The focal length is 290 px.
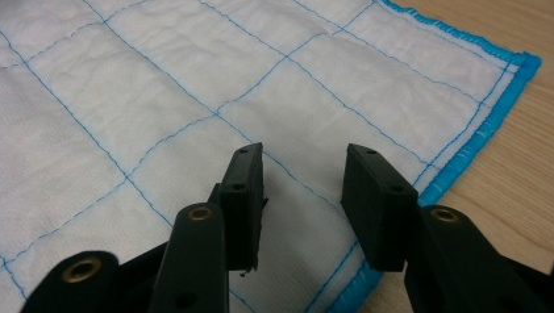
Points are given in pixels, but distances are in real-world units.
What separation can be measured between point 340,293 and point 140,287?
64mm

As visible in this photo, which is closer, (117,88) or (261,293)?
(261,293)

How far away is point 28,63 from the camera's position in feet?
0.480

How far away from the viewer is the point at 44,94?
136 mm

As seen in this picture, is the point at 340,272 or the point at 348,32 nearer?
the point at 340,272

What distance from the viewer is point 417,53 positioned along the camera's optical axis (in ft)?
0.502

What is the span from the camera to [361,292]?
0.096 metres

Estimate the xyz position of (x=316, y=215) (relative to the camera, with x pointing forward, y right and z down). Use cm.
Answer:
(9.6, 1.3, 2.0)

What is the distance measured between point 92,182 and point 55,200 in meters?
0.014

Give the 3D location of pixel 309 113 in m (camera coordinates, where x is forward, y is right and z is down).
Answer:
(0.132, 0.015, -0.020)

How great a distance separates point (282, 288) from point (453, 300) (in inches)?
2.31

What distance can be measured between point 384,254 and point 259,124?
3.01 inches

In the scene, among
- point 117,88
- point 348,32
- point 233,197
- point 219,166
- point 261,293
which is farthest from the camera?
point 348,32

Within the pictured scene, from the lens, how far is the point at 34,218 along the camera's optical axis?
0.349 feet

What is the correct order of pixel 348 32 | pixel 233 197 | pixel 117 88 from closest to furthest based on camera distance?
pixel 233 197 → pixel 117 88 → pixel 348 32

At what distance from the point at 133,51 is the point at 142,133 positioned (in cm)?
5.5

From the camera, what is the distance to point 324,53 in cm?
15.2

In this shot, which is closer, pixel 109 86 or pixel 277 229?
pixel 277 229

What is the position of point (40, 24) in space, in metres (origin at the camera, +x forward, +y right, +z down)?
(0.161, -0.135, -0.075)

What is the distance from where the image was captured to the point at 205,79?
0.142 meters

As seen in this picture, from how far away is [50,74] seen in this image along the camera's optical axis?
5.62 inches

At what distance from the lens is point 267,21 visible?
164 millimetres

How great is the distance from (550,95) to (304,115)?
0.121m
